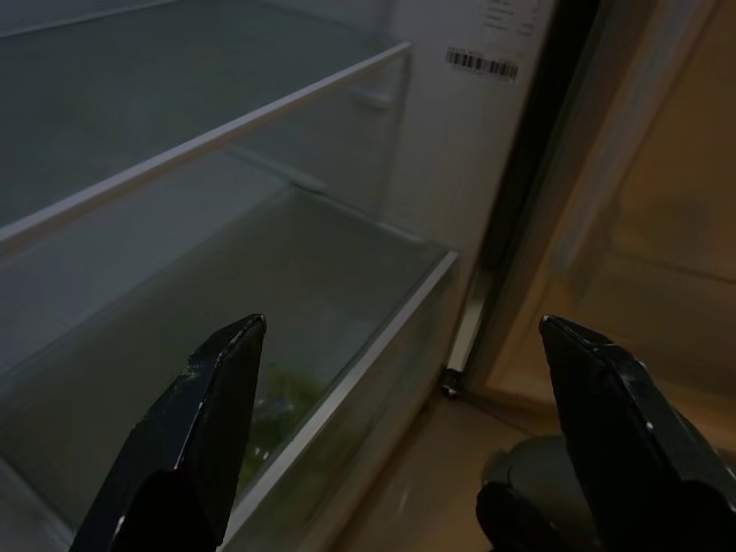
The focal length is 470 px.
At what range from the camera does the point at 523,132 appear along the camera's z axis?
1.526 feet

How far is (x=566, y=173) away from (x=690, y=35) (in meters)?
0.140

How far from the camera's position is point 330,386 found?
0.422 meters

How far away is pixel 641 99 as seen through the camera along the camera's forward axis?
0.391m

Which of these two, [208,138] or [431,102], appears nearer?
[208,138]

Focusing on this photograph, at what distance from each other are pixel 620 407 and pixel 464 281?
1.737ft

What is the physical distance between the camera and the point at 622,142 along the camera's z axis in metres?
0.416

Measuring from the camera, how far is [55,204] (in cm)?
21.8

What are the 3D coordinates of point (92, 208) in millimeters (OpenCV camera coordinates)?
(-132, -31, 221)

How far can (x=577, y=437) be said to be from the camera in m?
0.088

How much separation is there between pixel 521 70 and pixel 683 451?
0.416 meters

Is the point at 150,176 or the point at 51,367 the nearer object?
the point at 150,176

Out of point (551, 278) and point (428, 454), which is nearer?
point (551, 278)

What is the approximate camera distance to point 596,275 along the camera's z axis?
1.675 ft

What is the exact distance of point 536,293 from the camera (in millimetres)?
563

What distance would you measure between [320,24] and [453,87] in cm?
15.0

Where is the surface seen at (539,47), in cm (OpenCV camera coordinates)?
(14.5, -19.6, 40.3)

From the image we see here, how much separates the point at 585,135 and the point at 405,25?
0.634 feet

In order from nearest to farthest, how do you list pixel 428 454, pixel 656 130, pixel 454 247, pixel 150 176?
1. pixel 150 176
2. pixel 656 130
3. pixel 454 247
4. pixel 428 454

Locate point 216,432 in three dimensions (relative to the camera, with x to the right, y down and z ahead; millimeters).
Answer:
(-25, 26, 77)

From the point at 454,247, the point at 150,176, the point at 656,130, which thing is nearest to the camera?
the point at 150,176

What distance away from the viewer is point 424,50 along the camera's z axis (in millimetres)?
436

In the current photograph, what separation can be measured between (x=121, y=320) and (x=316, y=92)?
0.333 meters
